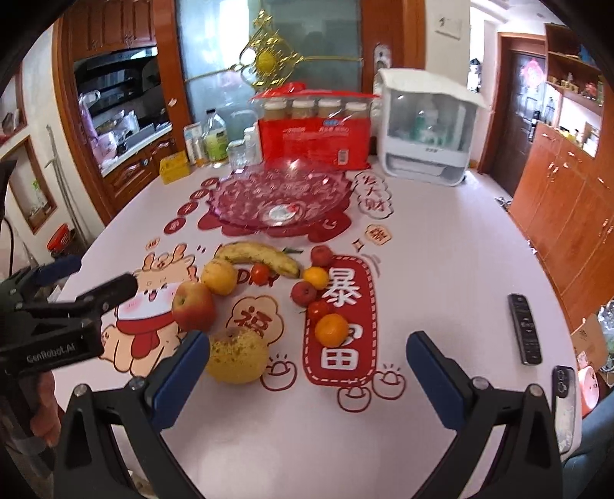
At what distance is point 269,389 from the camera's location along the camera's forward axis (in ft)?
0.797

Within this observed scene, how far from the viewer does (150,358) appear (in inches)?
10.34

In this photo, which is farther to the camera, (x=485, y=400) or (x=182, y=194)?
(x=182, y=194)

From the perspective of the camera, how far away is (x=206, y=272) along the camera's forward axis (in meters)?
0.306

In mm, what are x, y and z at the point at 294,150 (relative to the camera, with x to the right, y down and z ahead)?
(-35, -294, 555)

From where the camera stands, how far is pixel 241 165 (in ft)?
1.973

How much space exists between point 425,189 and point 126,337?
2.364ft

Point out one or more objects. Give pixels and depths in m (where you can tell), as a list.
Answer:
- yellow pear (237, 355): 0.216 m
- banana (257, 255): 0.352 m
- black remote (525, 328)
- pink glass bowl (226, 192)
- yellow citrus fruit (220, 277): 0.305 m
- red apple (193, 306): 0.265 m

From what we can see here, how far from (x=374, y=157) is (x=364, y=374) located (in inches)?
25.69

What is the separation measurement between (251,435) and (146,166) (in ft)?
6.104

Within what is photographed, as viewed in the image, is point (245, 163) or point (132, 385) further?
point (245, 163)

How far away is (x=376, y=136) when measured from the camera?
0.631 meters

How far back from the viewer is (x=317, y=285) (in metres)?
0.322

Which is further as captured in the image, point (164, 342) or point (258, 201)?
point (258, 201)

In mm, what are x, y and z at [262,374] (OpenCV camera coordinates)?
(-55, 133, 256)

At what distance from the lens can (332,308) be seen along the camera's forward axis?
317 millimetres

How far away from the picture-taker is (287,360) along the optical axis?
0.269 meters

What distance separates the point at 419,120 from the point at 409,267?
0.392 m
